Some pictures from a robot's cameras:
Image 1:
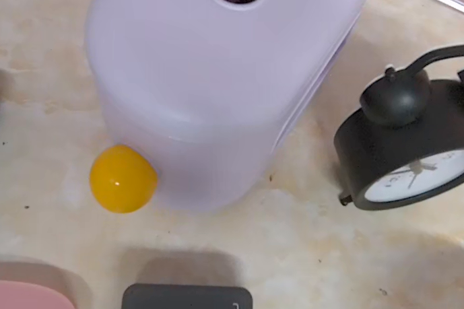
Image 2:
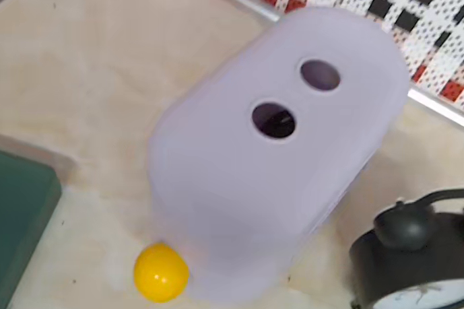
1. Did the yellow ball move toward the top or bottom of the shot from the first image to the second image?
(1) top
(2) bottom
2
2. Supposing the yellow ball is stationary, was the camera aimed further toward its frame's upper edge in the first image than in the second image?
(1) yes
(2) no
2
